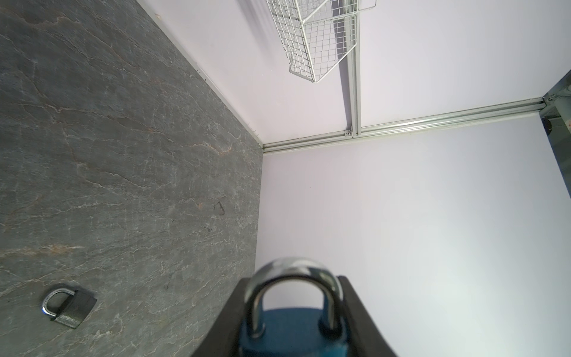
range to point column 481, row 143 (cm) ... 66.4
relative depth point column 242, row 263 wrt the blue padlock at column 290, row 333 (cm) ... 55.1
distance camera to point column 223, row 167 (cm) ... 57.8
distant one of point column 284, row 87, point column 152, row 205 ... point column 284, row 87
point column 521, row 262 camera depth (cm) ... 54.9
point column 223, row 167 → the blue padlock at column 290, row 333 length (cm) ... 54.6
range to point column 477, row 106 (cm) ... 66.4
